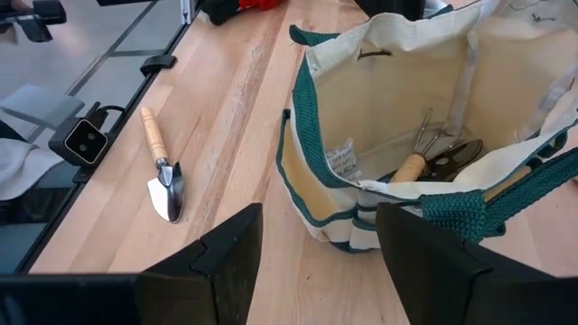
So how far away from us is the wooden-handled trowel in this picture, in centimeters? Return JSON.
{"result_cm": 32.6}

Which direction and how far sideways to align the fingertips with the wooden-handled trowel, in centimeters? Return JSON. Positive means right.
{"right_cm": -15.0}

